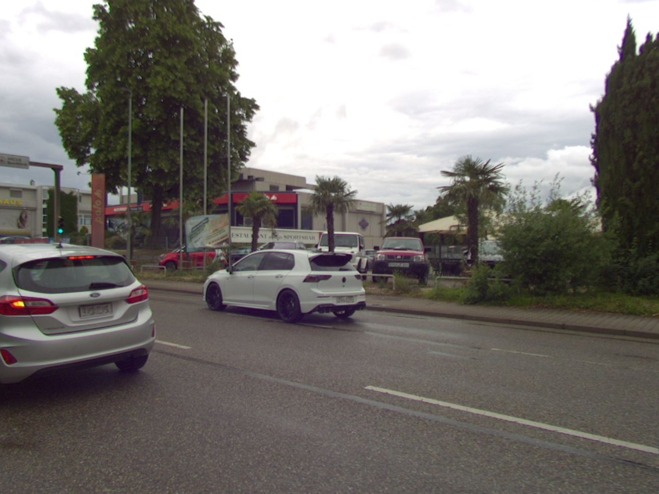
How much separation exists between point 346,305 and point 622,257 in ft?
28.8

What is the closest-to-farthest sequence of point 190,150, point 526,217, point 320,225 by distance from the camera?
point 526,217, point 190,150, point 320,225

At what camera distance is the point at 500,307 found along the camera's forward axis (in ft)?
41.2

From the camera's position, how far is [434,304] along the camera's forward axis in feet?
44.0

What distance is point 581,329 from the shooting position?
999 cm

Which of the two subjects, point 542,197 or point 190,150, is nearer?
point 542,197

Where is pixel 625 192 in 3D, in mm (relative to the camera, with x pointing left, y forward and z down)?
(-7638, 13684, -1385)

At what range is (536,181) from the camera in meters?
13.5

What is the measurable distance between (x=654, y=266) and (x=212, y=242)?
15.0m

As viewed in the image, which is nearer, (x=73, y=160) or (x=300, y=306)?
(x=300, y=306)

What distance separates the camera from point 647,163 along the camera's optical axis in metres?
13.3

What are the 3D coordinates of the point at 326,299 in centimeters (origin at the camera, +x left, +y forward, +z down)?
(8, 927, 92)

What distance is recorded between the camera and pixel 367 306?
9.49 metres

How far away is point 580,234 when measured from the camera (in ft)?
40.6

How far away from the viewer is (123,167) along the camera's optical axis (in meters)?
28.0

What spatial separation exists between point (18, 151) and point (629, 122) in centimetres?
2471

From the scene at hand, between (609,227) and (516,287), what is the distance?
328 centimetres

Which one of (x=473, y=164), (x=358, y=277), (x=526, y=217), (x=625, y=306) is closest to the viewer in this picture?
(x=358, y=277)

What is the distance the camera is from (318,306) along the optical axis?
9459 millimetres

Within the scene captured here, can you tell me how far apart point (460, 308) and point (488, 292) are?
104 cm

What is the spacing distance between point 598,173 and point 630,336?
6.83 m

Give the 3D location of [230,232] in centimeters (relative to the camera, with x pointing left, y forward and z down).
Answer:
(402, 2030, -58)

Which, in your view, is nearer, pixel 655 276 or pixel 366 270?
pixel 366 270
